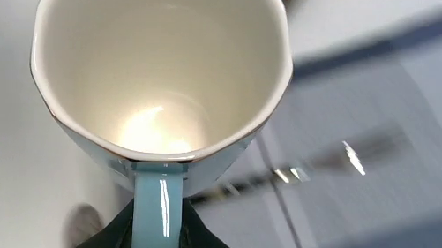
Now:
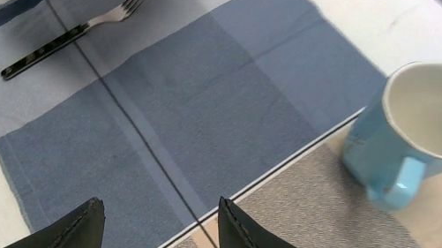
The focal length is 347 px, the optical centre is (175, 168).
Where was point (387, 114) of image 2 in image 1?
out of view
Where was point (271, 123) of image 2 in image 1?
out of view
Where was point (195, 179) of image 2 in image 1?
out of view
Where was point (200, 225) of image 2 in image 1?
out of view
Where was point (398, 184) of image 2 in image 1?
out of view
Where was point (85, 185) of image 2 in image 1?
out of view
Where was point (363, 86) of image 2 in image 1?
out of view
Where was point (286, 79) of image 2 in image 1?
out of view
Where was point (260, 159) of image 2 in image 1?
out of view
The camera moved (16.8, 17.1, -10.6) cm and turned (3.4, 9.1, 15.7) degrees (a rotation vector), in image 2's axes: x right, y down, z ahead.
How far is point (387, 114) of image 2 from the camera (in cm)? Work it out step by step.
Same point in image 1: out of view, so can't triangulate
Estimated depth ≈ 25.2 cm
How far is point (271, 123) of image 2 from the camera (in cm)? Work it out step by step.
Same point in image 1: out of view, so can't triangulate
Estimated depth ≈ 37.4 cm
